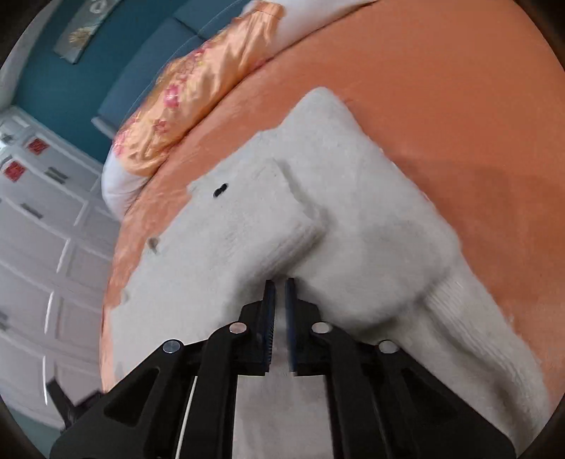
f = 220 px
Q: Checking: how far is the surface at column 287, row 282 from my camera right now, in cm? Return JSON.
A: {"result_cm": 11.6}
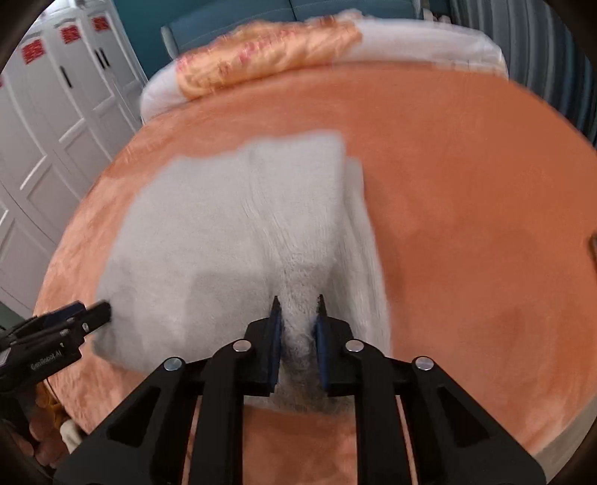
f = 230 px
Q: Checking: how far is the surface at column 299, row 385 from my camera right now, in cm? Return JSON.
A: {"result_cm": 10.3}
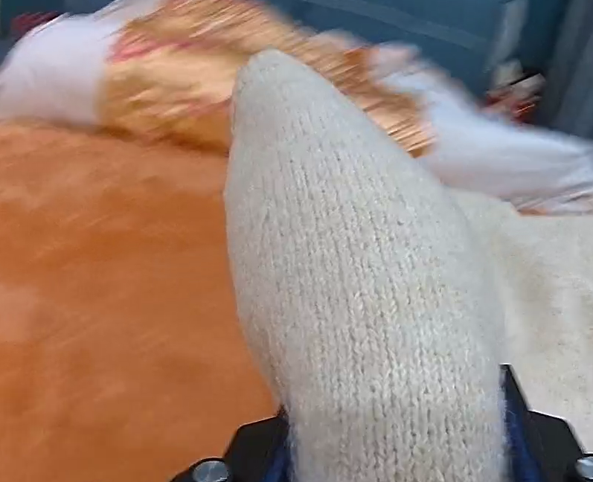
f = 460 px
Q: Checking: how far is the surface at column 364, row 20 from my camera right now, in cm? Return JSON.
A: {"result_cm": 169.6}
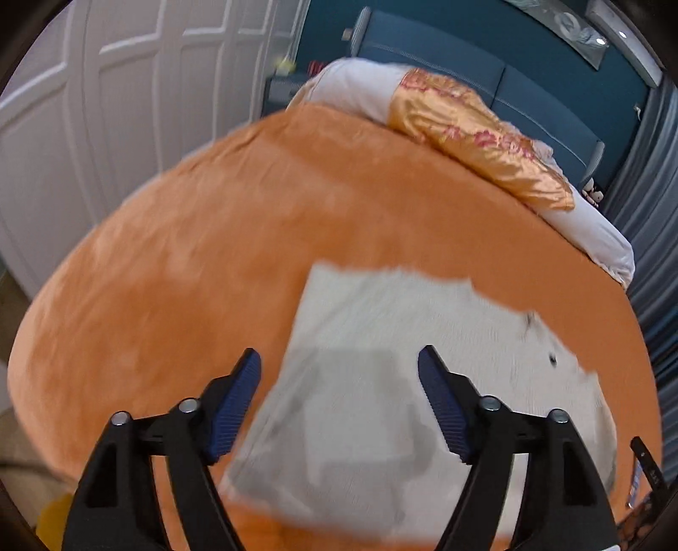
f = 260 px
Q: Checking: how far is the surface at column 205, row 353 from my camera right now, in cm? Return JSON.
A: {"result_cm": 19.4}
